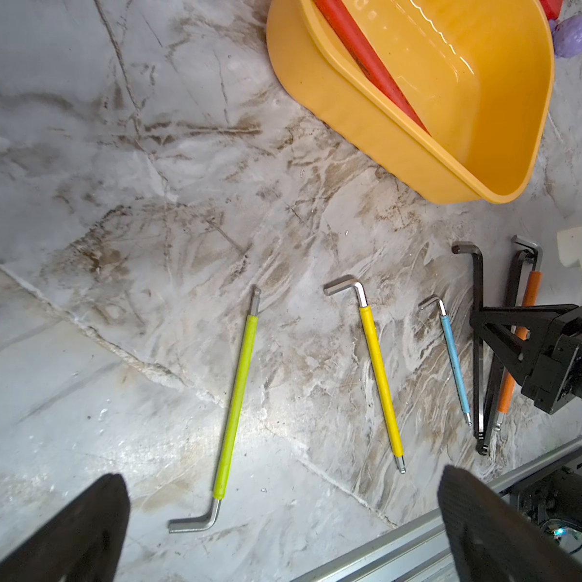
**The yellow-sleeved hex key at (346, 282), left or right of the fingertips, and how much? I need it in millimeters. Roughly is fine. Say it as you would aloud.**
Right: fifty millimetres.

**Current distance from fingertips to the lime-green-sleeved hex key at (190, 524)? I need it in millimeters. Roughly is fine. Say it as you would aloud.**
One hundred sixty-nine millimetres.

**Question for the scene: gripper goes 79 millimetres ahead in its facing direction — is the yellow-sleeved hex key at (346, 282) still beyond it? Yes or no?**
Yes.

